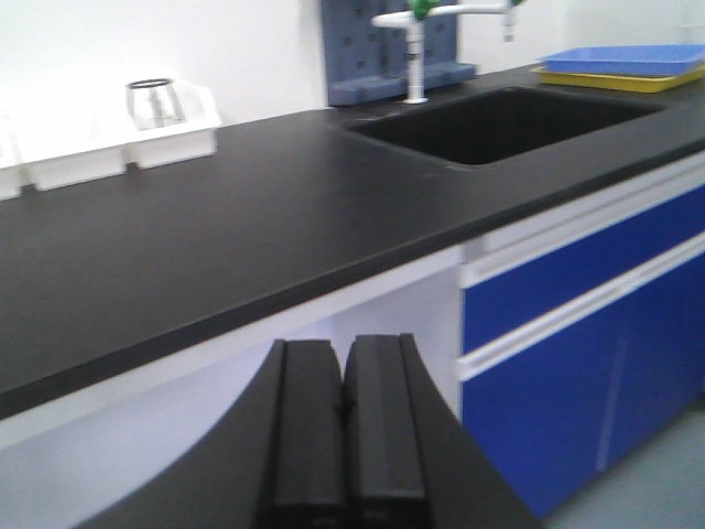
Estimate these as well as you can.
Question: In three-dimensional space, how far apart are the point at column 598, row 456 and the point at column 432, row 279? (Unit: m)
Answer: It comes to 0.697 meters.

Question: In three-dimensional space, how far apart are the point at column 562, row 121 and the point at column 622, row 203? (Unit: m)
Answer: It comes to 0.439 meters.

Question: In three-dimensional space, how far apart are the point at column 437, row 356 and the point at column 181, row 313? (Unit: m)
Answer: It comes to 0.367 meters.

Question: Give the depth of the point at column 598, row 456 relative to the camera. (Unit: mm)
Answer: It's about 1081 millimeters away.

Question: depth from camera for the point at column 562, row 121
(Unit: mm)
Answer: About 1201 millimeters from the camera.

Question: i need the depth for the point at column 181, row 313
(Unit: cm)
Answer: 48.2 centimeters or so.

